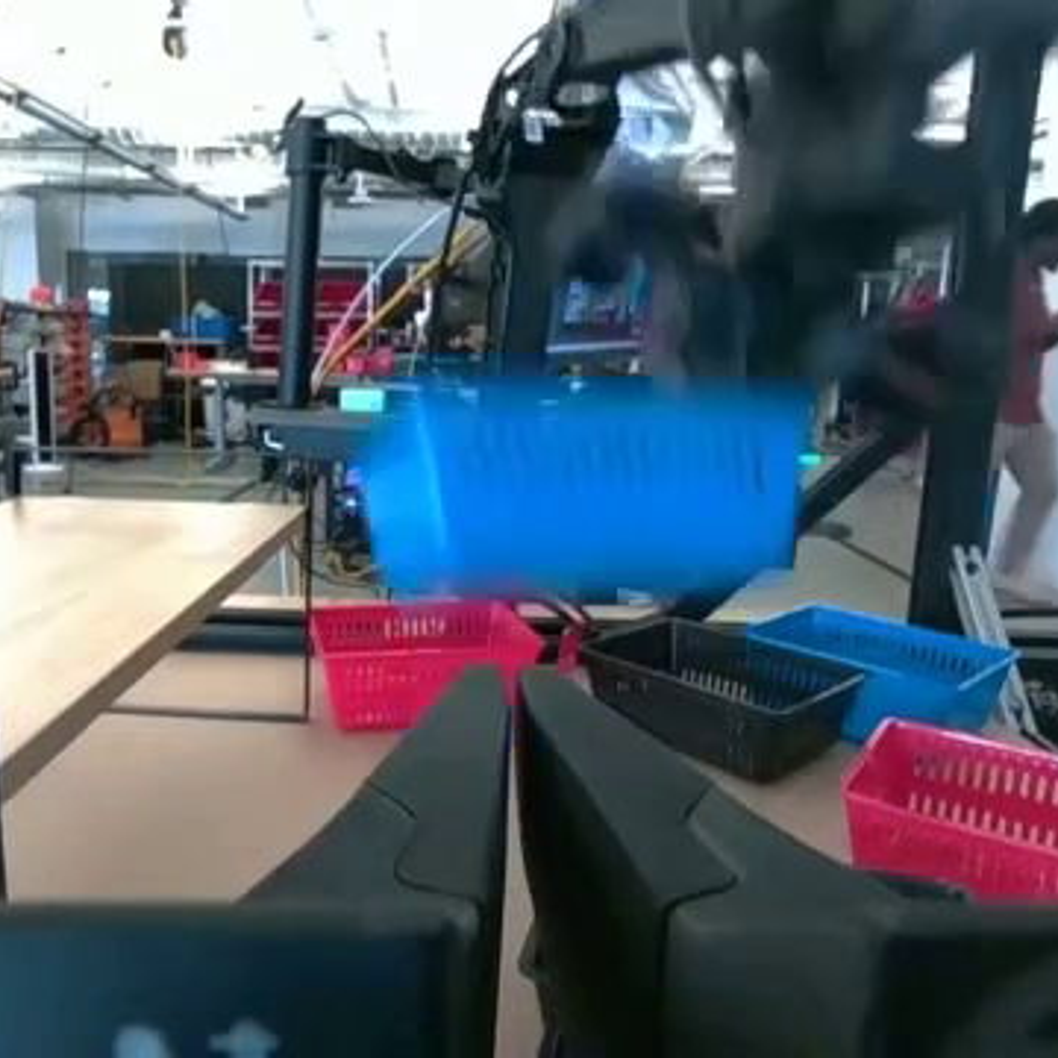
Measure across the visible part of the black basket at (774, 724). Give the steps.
True size ≈ 16.9 cm
Opposite edges: (586, 659), (840, 735)
Size in pixels = √((840 - 586)² + (735 - 659)²) = 265 px
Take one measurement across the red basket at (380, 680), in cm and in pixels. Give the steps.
True size ≈ 14.6 cm
Opposite edges: (325, 668), (534, 661)
Size in pixels = √((534 - 325)² + (668 - 661)²) = 209 px
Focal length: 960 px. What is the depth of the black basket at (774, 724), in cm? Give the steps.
Depth = focal length × true size / size in pixels = 960 × 16.9 / 265 = 61.2 cm
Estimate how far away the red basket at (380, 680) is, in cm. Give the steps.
Depth = focal length × true size / size in pixels = 960 × 14.6 / 209 = 67.1 cm
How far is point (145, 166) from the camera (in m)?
3.979
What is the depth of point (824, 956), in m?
0.040
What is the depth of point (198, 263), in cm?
396.8
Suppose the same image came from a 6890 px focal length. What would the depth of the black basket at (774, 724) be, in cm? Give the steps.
Depth = focal length × true size / size in pixels = 6890 × 16.9 / 265 = 439.4 cm
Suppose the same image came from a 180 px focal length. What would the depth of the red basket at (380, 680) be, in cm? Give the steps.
Depth = focal length × true size / size in pixels = 180 × 14.6 / 209 = 12.6 cm
